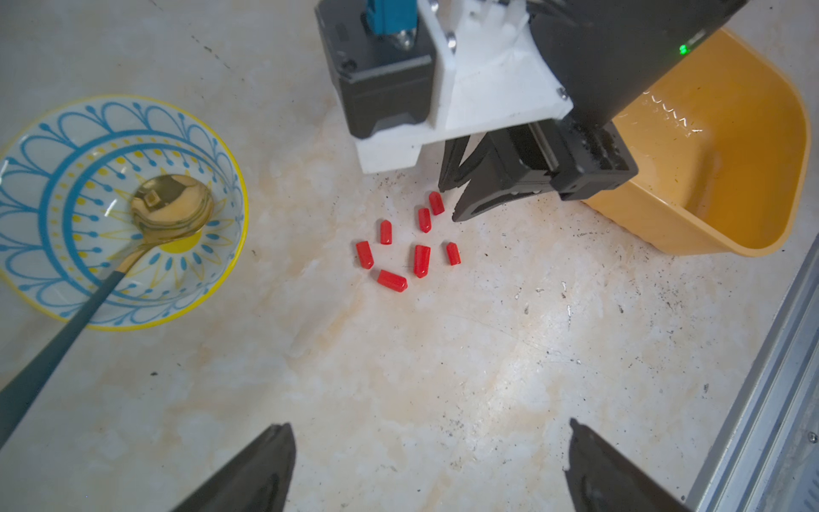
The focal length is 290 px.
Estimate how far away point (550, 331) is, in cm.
24.9
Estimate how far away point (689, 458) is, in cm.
26.5
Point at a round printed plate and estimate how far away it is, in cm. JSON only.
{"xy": [172, 143], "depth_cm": 17.5}
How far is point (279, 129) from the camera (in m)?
0.222
